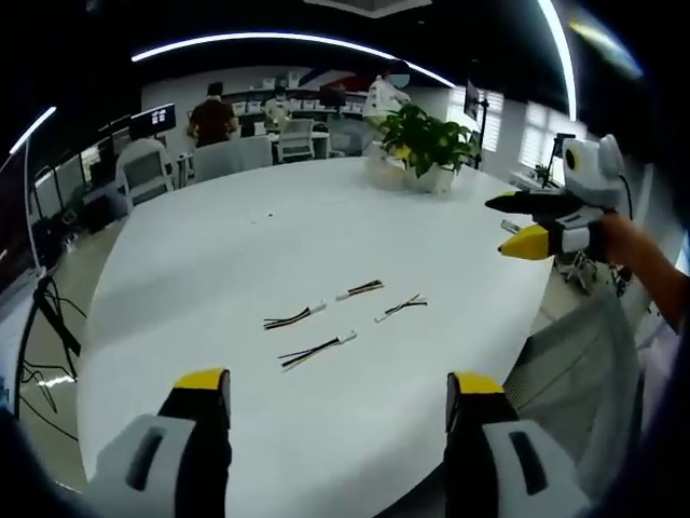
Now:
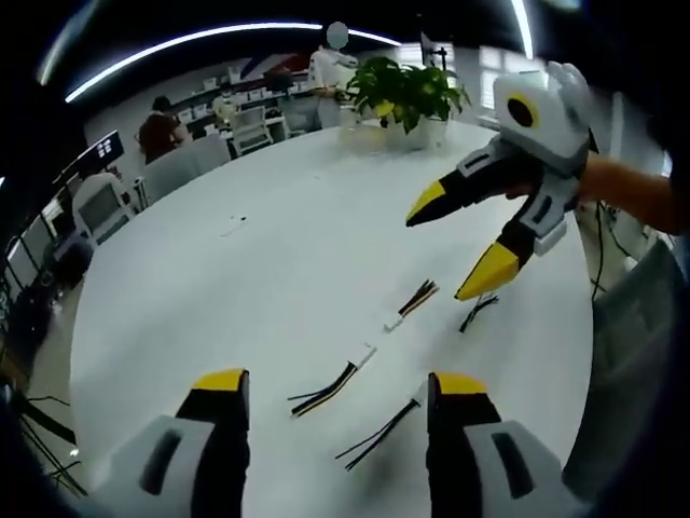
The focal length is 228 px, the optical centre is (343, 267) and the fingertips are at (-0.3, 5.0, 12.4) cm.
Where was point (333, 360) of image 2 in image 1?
[298, 304]
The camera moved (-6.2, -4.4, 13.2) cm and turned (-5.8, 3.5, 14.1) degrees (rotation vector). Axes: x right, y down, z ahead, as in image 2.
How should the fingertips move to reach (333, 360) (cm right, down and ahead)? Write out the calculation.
In image 1: (298, 304)
Lens distortion: small
Without the rotation = (298, 304) rotated by (5.8, -3.5, -14.1) degrees = (292, 293)
Shift in y = 293 - 360 = -67 px
Pixels from centre = 293 - 267 = 26 px
Depth = (focal length * move down - pixels from centre * move ahead) / shift = (228 * (-4.4) - 26 * 13.2) / (-67) = (-1003.2 - 343.2) / (-67) = -1346.4 / (-67) = 20.1 cm
Right of the camera ~ -0.9 cm
Down from the camera ~ 8.7 cm
From the fingertips = (right, down, depth) - fingertips = (-0.9, 8.7, 20.1) - (-0.3, 5.0, 12.4) = (-0.6, 3.7, 7.7) cm
If I closed now, would that point be between the fingertips? no
